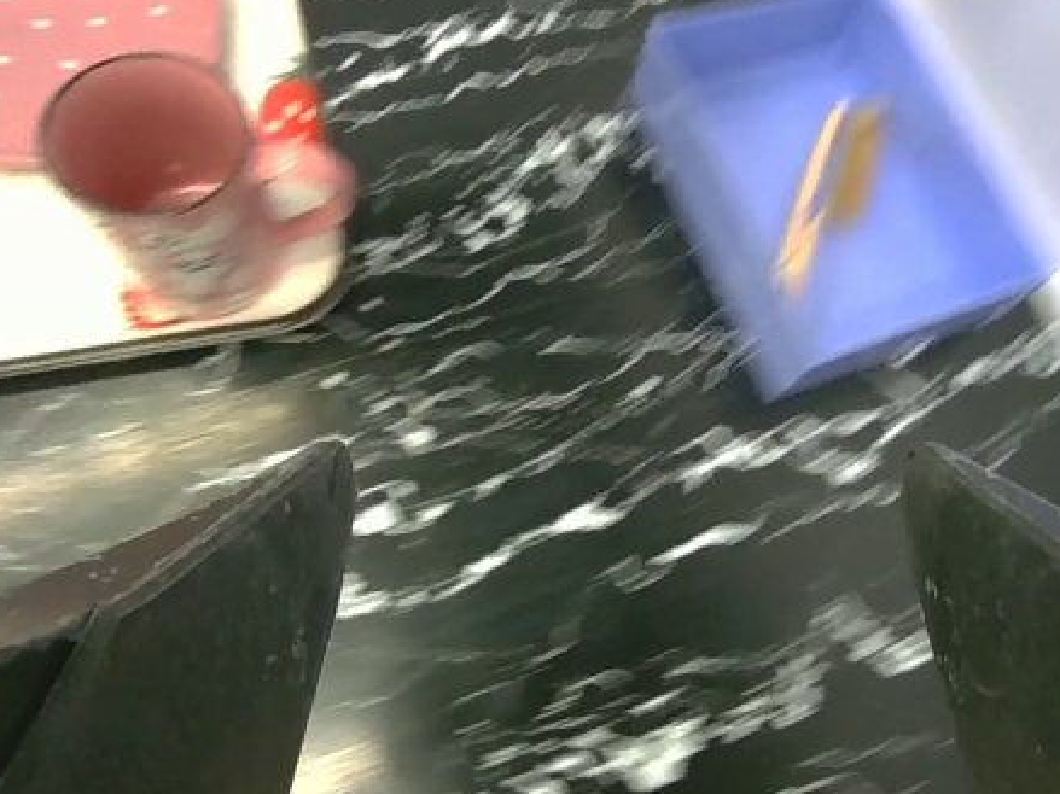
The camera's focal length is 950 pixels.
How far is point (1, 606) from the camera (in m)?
0.086
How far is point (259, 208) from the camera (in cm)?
45.3
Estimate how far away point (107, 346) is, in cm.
48.4
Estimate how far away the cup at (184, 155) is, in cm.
45.2
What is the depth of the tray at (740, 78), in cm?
58.3
